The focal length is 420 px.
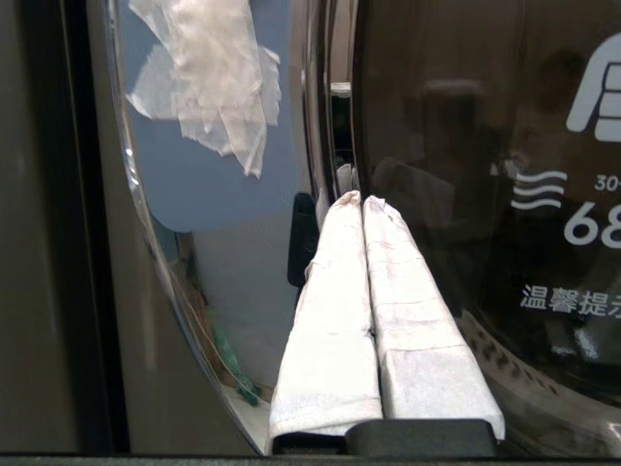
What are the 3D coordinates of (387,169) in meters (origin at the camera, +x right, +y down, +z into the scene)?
(0.028, -0.023, 0.156)

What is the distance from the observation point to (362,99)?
0.147 m

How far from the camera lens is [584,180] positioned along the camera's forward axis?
15.0 centimetres

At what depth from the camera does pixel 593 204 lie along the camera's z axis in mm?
153

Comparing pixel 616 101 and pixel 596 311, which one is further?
pixel 596 311

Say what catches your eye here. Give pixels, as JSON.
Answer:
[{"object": "blue pull label", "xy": [212, 188]}]

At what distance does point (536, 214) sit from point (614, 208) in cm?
2.7

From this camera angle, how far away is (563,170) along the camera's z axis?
15.1cm

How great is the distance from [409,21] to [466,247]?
0.087m

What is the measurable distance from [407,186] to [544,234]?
0.056 m

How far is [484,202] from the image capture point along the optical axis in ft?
0.527

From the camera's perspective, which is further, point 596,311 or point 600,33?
point 596,311

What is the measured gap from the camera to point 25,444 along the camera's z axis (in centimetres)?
29.8

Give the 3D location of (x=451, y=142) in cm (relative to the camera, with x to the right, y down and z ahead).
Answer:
(5.1, -3.3, 15.4)

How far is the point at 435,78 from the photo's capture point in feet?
0.478

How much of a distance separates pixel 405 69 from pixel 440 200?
0.165ft

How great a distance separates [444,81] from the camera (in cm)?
14.6
